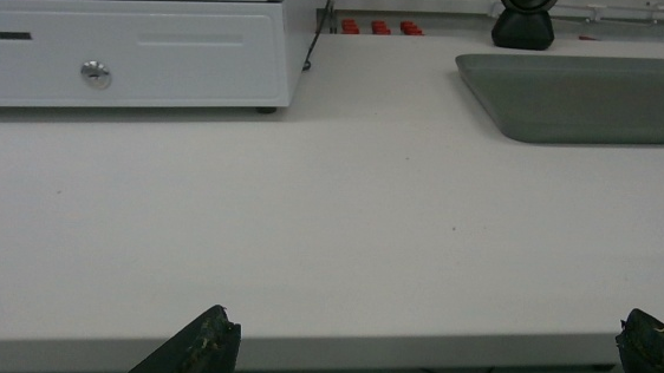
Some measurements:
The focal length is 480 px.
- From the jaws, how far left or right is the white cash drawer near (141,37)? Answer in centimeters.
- 20.4 cm to the left
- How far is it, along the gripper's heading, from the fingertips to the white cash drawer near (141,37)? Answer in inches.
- 13.0 in
